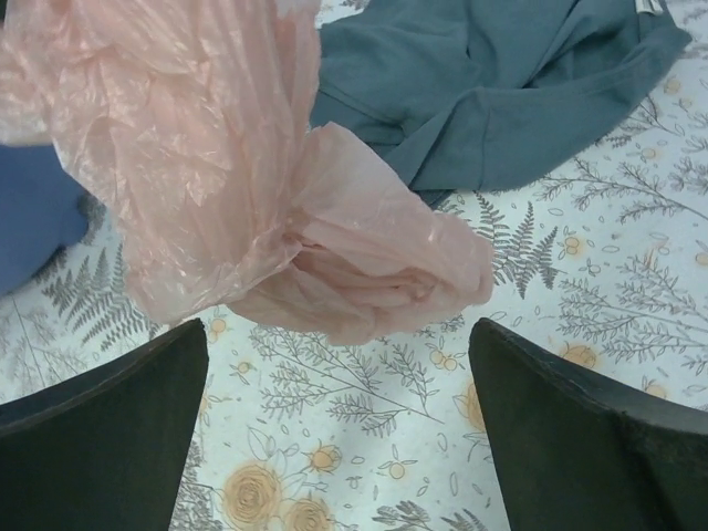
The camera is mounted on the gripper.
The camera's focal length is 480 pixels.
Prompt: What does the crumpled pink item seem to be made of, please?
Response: It seems to be made of thin, slightly shiny plastic.

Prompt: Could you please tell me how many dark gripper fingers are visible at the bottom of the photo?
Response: There are two dark gripper fingers visible.

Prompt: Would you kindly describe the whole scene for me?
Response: A crumpled, pale pink bag is in front of the gripper, above a light surface printed with ferns and yellow-orange flowers. A teal-grey cloth lies near the top, and part of something blue shows at the left edge. The dark fingers of the gripper reach in from the lower corners.

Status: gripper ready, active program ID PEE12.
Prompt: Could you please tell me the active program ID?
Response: The active program ID is PEE12.

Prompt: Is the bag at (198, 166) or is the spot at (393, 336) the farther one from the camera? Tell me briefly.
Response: That would be the spot at (393, 336).

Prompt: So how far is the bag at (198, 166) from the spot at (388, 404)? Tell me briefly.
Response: ~23.7 cm

